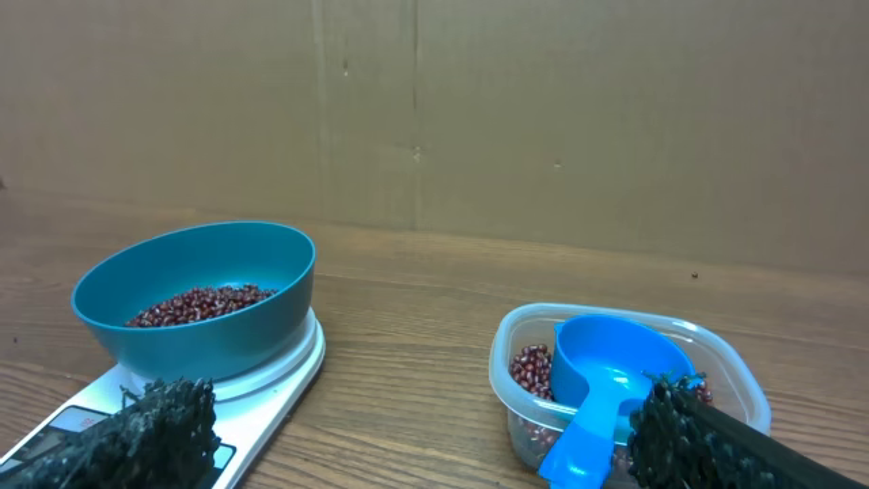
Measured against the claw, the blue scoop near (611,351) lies right.
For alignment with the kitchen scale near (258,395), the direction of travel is left.
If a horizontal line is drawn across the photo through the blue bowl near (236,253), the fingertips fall below it.
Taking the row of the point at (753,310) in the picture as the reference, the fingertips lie below it.
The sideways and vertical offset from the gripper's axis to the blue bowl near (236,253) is 18.7 cm left and 11.2 cm down.
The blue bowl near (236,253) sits 37.3 cm from the gripper's fingertips.
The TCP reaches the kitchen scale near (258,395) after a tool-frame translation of 12.6 cm left, 16.2 cm down and 17.1 cm forward.
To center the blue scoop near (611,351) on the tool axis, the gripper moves 13.3 cm right and 13.8 cm down.
